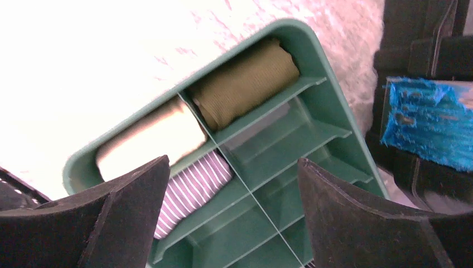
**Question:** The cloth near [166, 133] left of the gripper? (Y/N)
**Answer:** Y

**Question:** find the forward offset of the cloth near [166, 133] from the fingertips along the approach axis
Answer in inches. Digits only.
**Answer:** 2.4

